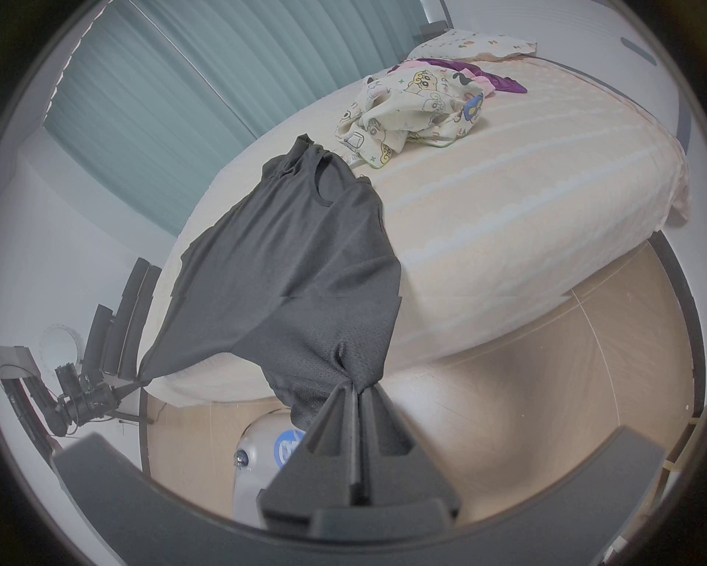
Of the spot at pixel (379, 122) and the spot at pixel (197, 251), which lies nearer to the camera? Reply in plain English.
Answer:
That would be the spot at pixel (379, 122).
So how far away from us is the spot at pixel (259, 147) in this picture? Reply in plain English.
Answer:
Approximately 79.7 cm.
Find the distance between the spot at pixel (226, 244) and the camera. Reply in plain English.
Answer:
Depth: 35.6 cm.
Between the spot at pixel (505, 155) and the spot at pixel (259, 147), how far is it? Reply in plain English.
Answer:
It comes to 107.1 cm.
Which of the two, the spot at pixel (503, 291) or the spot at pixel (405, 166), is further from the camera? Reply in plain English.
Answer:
The more distant is the spot at pixel (405, 166).
